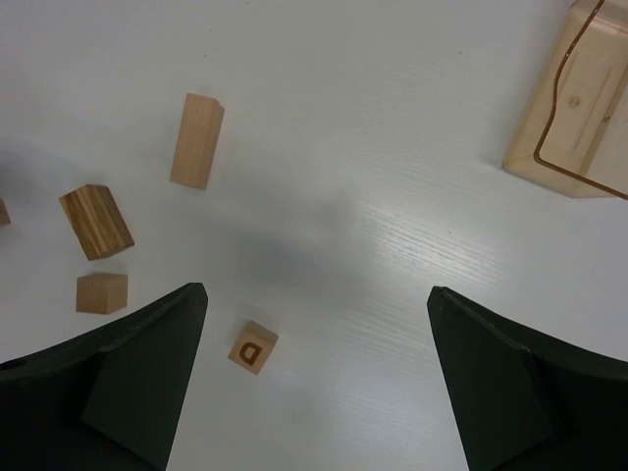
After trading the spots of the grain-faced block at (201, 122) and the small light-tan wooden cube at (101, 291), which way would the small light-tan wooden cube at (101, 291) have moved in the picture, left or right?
right
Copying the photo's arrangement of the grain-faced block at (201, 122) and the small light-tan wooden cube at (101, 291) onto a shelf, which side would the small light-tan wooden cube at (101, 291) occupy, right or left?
left
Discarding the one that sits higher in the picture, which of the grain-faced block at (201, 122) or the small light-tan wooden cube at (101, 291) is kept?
the small light-tan wooden cube
